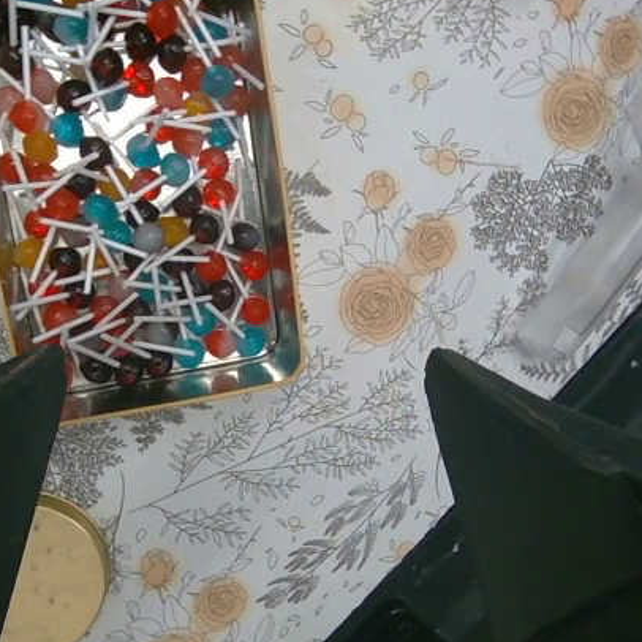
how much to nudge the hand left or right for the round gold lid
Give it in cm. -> left 9 cm
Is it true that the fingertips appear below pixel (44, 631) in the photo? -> no
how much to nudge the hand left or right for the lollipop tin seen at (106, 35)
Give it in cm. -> left 6 cm
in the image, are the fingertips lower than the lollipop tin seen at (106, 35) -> yes
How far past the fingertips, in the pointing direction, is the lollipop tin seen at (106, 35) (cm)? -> approximately 17 cm
